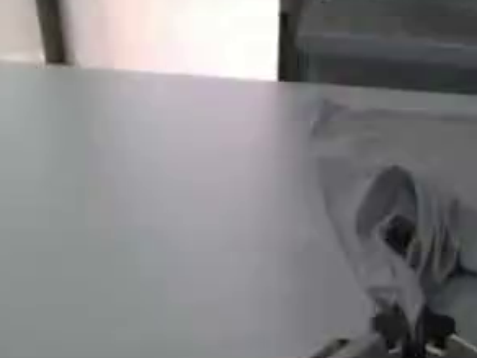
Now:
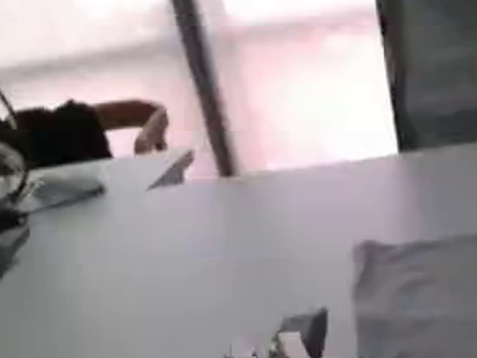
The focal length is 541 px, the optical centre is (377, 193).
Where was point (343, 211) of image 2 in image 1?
[165, 145]
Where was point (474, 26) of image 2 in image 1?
out of view
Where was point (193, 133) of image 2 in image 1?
[17, 12]
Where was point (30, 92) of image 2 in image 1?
out of view
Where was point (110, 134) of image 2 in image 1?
out of view
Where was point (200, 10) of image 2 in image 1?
out of view
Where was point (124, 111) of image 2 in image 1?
out of view
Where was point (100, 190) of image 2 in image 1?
out of view
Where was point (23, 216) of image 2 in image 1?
out of view
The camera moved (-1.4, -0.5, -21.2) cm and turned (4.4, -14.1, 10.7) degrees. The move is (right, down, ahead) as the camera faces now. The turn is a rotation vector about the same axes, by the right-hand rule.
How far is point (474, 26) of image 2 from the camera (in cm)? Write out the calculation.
Same point in image 1: out of view, so can't triangulate
Estimated depth ≈ 151.2 cm
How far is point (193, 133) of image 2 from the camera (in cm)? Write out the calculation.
Same point in image 1: (17, 12)
Lens distortion: too large to triangulate
Estimated depth ≈ 196.2 cm
